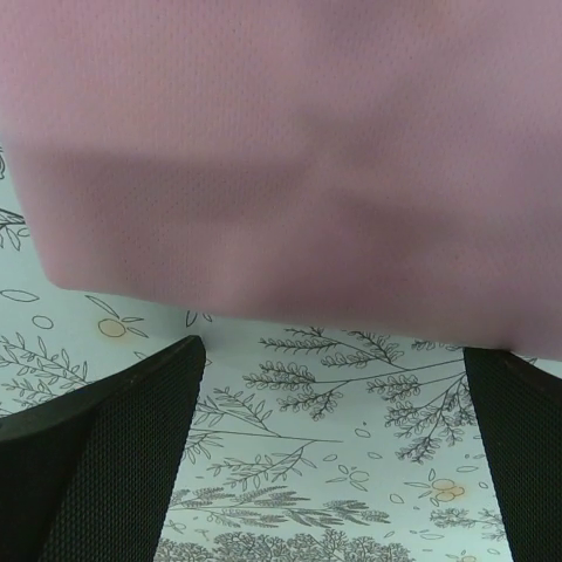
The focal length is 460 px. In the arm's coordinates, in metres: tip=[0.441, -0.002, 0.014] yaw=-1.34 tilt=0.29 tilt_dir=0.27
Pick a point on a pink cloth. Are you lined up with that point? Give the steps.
Pink cloth: at (473, 172)
Going straight down, the gripper lands at: (333, 341)
Offset right in the picture ≈ 0.031 m
Offset up in the picture ≈ 0.065 m
Picture right, in the arm's axes = (cos(yaw), sin(yaw)) = (cos(-1.34), sin(-1.34)) = (0.229, -0.973)
Picture up, in the arm's axes = (-sin(yaw), cos(yaw)) = (0.973, 0.229)
Move = offset right × picture right + offset up × picture up = 0.031 × (0.229, -0.973) + 0.065 × (0.973, 0.229) = (0.070, -0.015) m
Goal = tip + move = (0.441, -0.002) + (0.070, -0.015) = (0.511, -0.017) m
Distance to move = √(0.070² + (-0.015)²) = 0.072 m
Lined up (within 0.02 m)? 0.072 ≥ 0.02, so no
